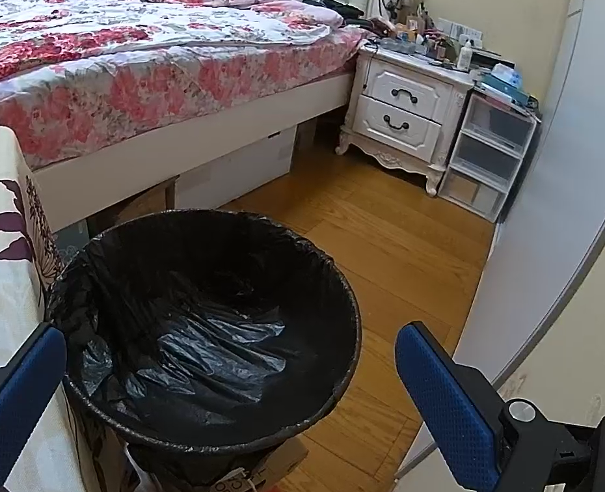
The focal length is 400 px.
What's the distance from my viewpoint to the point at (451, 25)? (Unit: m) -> about 1.743 m
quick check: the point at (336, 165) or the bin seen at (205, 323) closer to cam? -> the bin seen at (205, 323)
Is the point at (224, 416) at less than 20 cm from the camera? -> no
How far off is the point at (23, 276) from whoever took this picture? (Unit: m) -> about 0.224 m
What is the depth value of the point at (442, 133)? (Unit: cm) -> about 164.1 cm
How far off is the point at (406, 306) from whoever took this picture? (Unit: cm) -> about 120.1 cm
